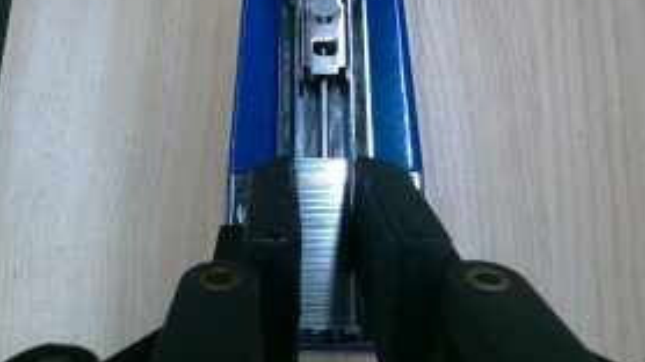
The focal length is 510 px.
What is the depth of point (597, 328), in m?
0.141
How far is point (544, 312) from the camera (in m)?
0.063
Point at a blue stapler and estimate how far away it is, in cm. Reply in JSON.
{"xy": [325, 103], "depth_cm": 13.5}
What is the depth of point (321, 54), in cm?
13.6
